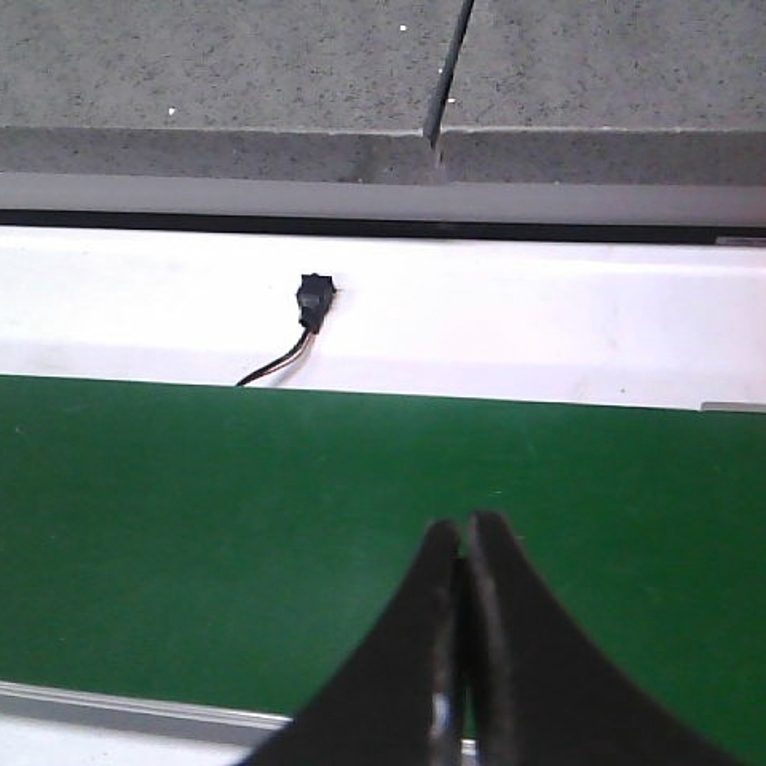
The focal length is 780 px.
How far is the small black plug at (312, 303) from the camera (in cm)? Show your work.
Real size ≈ 3.7 cm
Endpoints: (305, 328), (321, 276)
Size in pixels = √((321 - 305)² + (328 - 276)²) = 54 px
Depth = focal length × real size / size in pixels = 780 × 3.7 / 54 = 53.4 cm
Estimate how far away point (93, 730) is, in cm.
37.5
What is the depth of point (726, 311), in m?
0.475
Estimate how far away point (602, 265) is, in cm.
51.0
